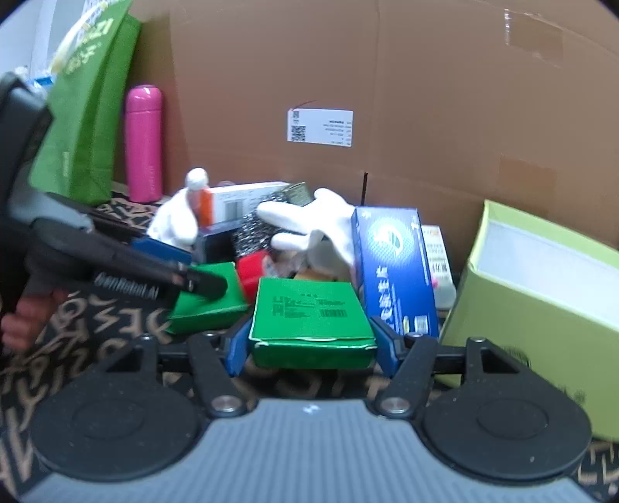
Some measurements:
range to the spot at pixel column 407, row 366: 7.5 centimetres
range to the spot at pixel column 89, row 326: 17.0 centimetres
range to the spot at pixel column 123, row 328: 17.8 centimetres
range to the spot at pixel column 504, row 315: 12.3 centimetres
